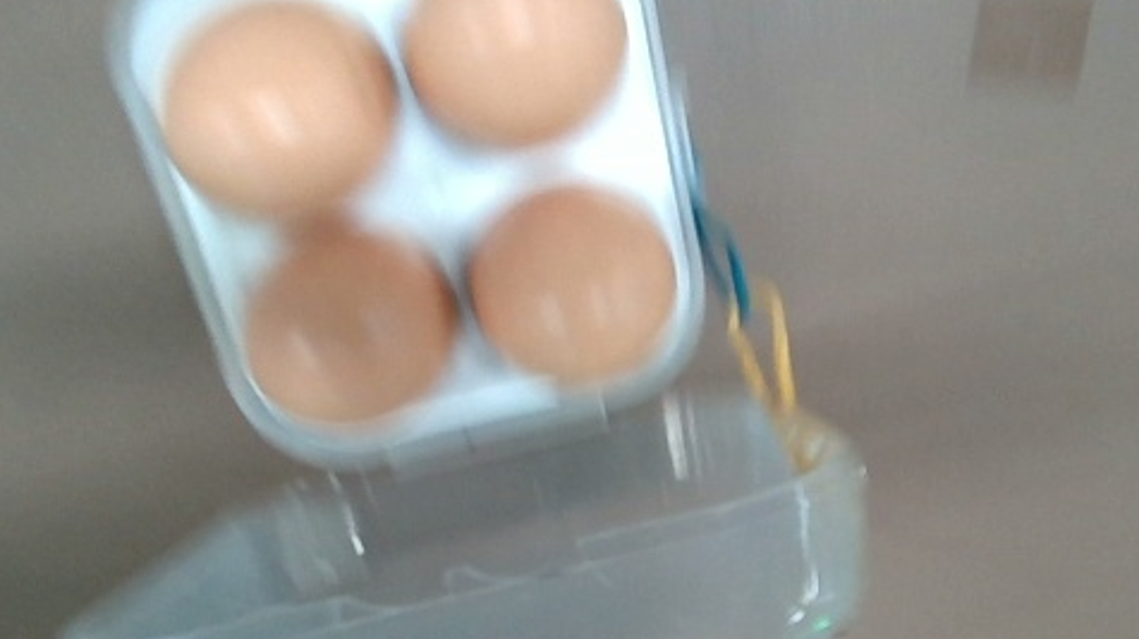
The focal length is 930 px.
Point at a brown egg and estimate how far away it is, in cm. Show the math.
Location: (518, 27)
Opposite edges: (405, 44), (625, 44)
Size in the image = 625 - 405 = 220 px
Physical size ~ 4.0 cm
Depth = focal length * physical size / size in the image = 930 * 4.0 / 220 = 16.9 cm
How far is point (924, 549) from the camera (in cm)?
26.8
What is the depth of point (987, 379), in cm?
25.3
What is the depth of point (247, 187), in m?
0.170
